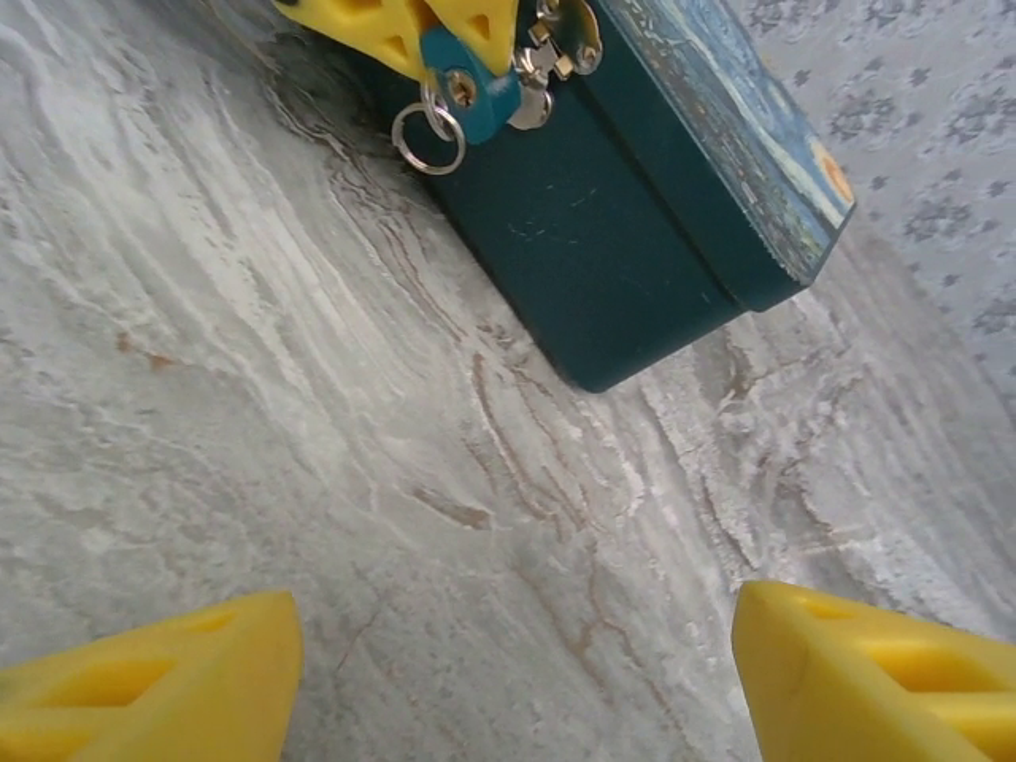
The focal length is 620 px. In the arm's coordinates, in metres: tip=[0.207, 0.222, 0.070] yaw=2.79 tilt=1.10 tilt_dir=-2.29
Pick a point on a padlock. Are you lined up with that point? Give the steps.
Padlock: pixel (464, 94)
Where the gripper would land, going straight down: (363, 659)
Error right in the picture ≈ -0.017 m, ignoring height (the point only appears right of the landing spot because of the viewpoint)
Error up in the picture ≈ 0.105 m
Picture right, in the arm's axes = (cos(yaw), sin(yaw)) = (cos(2.79), sin(2.79)) = (-0.939, 0.344)
Picture up, in the arm's axes = (-sin(yaw), cos(yaw)) = (-0.344, -0.939)
Move = error right × picture right + error up × picture up = -0.017 × (-0.939, 0.344) + 0.105 × (-0.344, -0.939) = (-0.020, -0.104) m
Target = tip + move = (0.207, 0.222) + (-0.020, -0.104) = (0.187, 0.118) m
Distance to move = √((-0.020)² + (-0.104)²) = 0.106 m
Lined up (within 0.02 m)? 0.106 ≥ 0.02, so no
